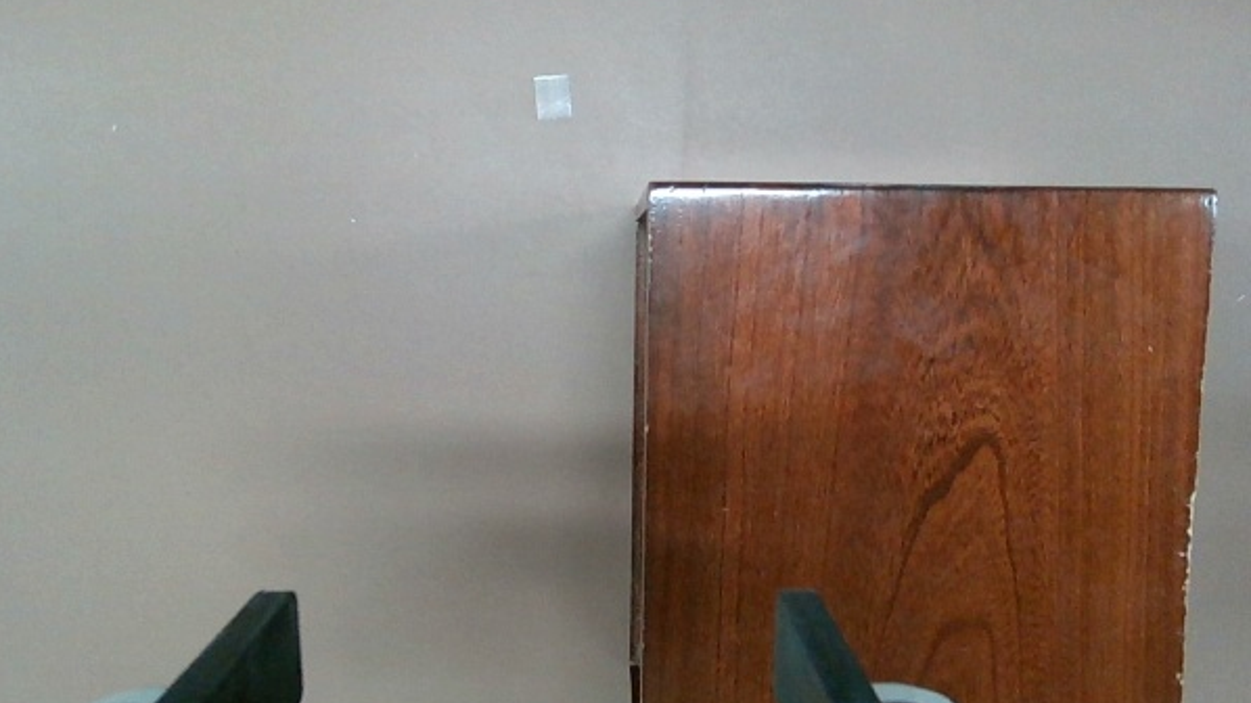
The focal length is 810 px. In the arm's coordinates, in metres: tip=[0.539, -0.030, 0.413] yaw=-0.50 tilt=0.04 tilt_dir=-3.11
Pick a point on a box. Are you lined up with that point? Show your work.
Box: at (915, 473)
Going straight down, the gripper lands at: (592, 341)
Offset right in the image ≈ 0.154 m
Offset up in the image ≈ -0.036 m
Image right, in the arm's axes = (cos(yaw), sin(yaw)) = (cos(-0.50), sin(-0.50)) = (0.878, -0.479)
Image up, in the arm's axes = (-sin(yaw), cos(yaw)) = (0.479, 0.878)
Move = offset right × image right + offset up × image up = 0.154 × (0.878, -0.479) + (-0.036) × (0.479, 0.878) = (0.118, -0.105) m
New position = tip + move = (0.539, -0.030) + (0.118, -0.105) = (0.657, -0.135) m
Distance to move = √(0.118² + (-0.105)²) = 0.158 m
Lined up (within 0.02 m)? 0.158 ≥ 0.02, so no
